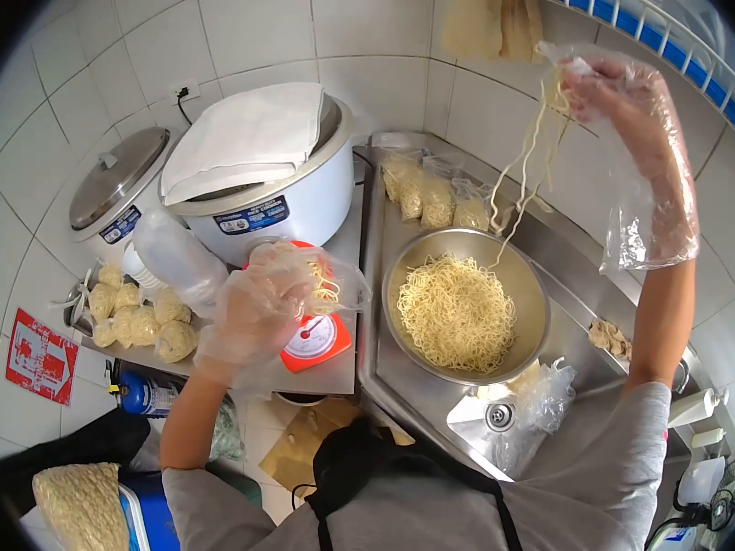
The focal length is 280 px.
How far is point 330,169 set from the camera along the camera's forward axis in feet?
1.861

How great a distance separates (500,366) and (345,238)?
50.4 cm

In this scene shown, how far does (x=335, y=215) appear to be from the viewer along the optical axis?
2.118ft

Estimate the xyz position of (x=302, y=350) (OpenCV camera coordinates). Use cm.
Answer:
(-12.3, 13.9, 50.7)

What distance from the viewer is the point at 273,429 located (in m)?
1.222

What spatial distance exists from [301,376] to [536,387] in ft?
2.278

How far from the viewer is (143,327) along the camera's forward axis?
0.513 m

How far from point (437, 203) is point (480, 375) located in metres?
0.445

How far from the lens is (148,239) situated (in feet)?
1.012

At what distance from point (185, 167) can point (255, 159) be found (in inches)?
6.16

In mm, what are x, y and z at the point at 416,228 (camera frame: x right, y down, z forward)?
(139, -133, 784)

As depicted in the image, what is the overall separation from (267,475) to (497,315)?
50.93 inches

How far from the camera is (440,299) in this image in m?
0.586

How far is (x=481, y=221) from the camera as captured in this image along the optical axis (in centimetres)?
66.6

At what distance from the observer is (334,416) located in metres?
1.256

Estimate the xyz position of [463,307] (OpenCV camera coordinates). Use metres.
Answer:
(0.212, 0.069, 0.595)

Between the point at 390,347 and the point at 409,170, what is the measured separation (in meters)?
0.485

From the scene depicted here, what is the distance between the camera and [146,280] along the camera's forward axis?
1.757 feet
